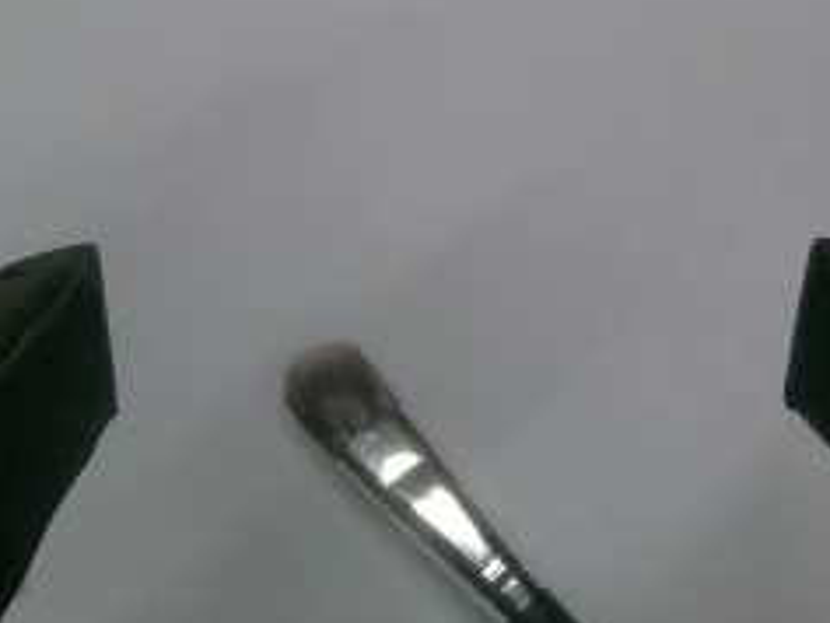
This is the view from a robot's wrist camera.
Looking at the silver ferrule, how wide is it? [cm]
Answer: 1.4 centimetres.
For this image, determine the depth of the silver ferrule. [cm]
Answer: 16.6 centimetres.
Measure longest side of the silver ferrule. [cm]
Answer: 4.6 centimetres.
